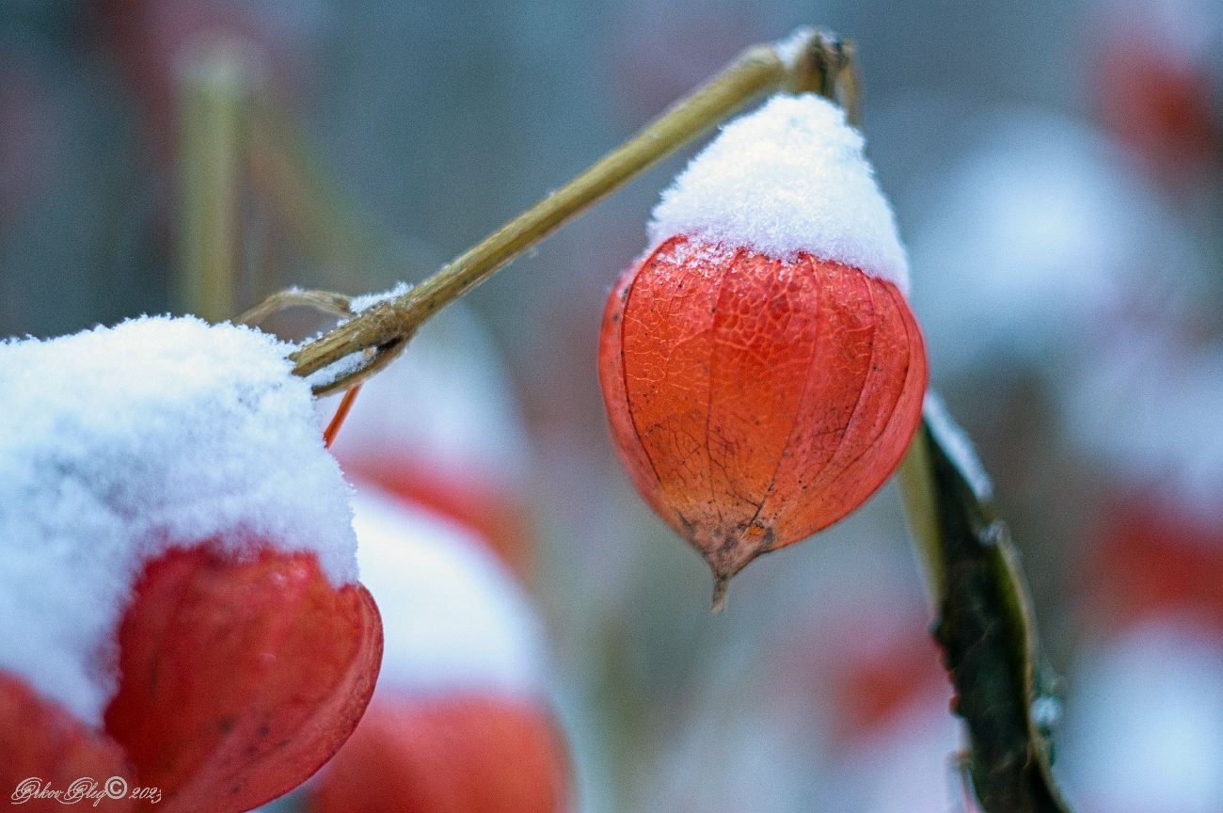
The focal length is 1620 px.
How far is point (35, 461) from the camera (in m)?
0.217
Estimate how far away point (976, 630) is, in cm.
26.3
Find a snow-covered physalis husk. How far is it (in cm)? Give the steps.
Location: (765, 338)
Edge pixels: (717, 601), (798, 99)
Size in the image = sqrt((798 - 717)**2 + (601 - 99)**2) = 508 px
Actual size ~ 7.1 cm
Distance from the camera = focal length * actual size / size in the image = 1620 * 7.1 / 508 = 22.6 cm
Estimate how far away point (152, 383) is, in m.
0.222
